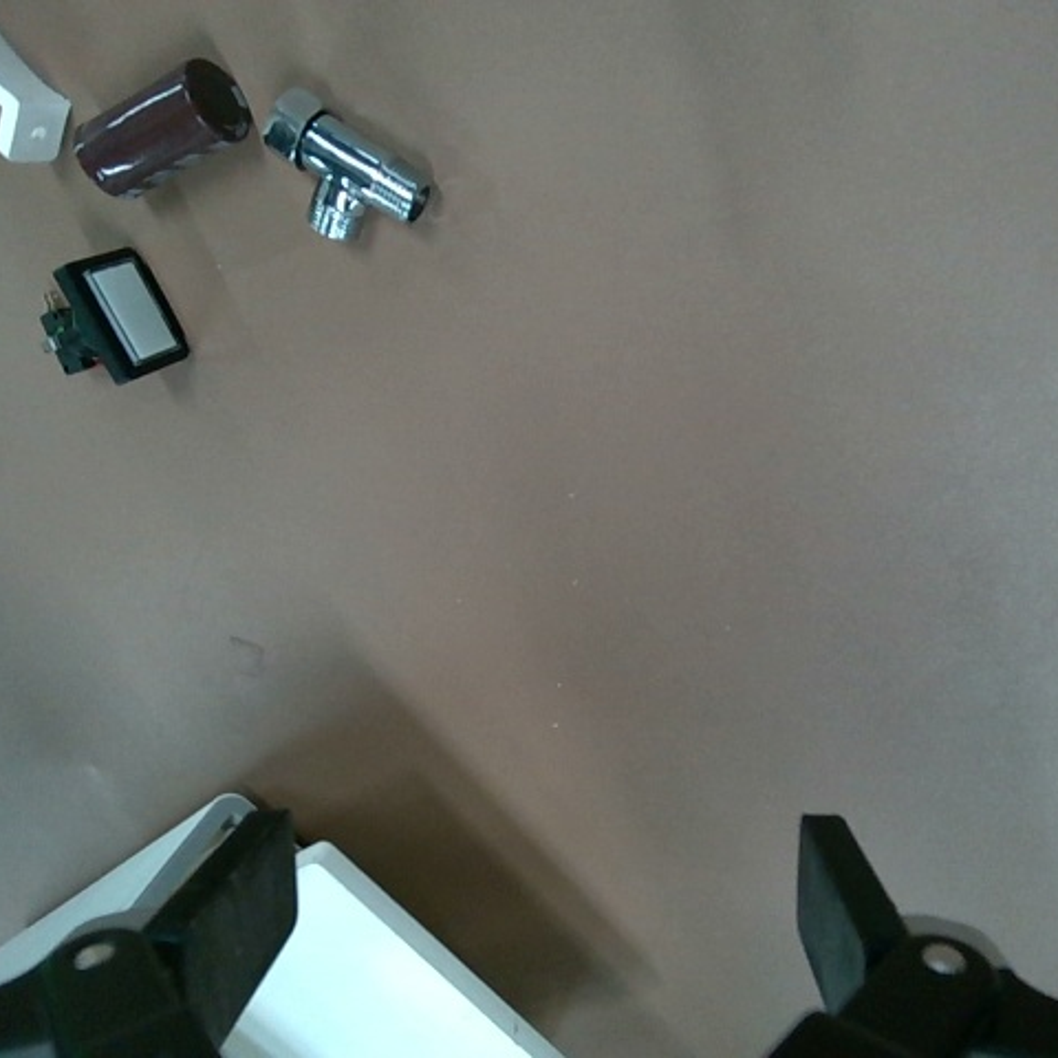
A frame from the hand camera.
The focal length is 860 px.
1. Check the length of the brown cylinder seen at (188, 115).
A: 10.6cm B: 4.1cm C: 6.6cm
C: 6.6cm
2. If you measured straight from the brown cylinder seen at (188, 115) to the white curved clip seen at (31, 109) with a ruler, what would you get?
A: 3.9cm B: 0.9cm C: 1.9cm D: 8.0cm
D: 8.0cm
